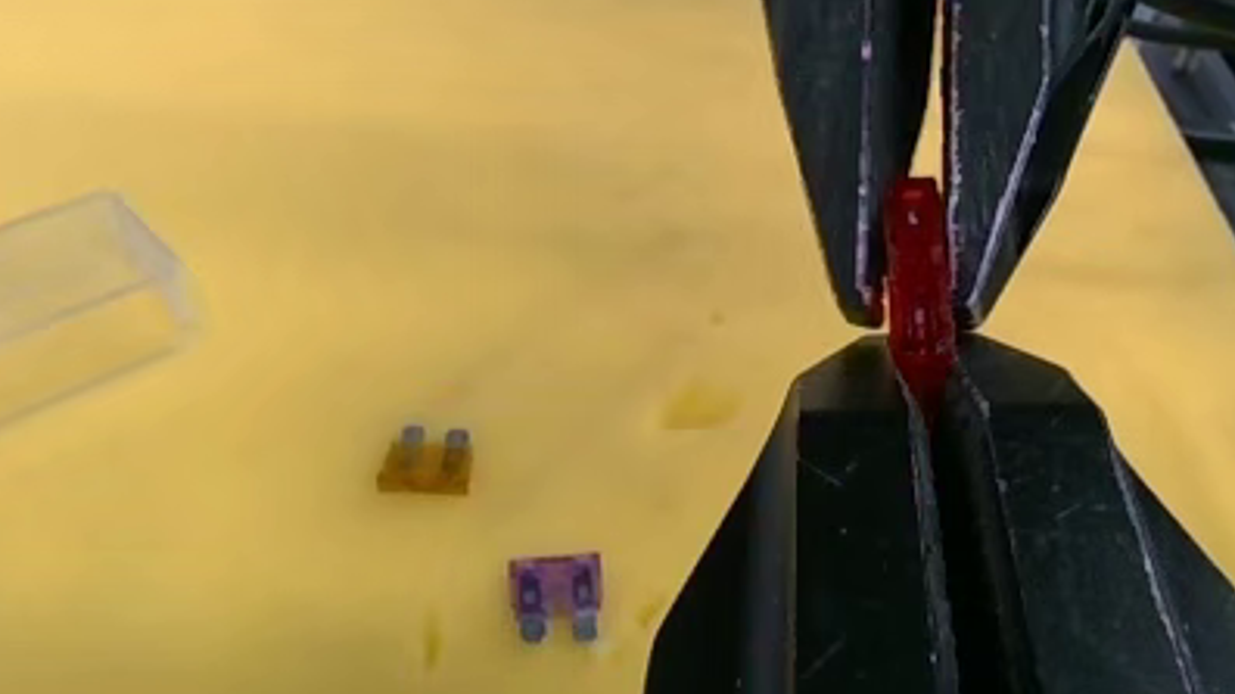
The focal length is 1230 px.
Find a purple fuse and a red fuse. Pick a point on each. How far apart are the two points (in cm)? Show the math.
Purple fuse: at (552, 583), depth ≈ 25.3 cm
Red fuse: at (916, 231), depth ≈ 9.3 cm
Offset in the image plane ≈ 9.1 cm
Depth offset = 25.3 − 9.3 = 16.0 cm
Distance = √(offset in the image plane² + depth offset²) = √(9.1² + 16.0²) = 18.4 cm
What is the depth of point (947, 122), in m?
0.09
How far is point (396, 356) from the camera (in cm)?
30.5
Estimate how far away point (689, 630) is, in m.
0.07
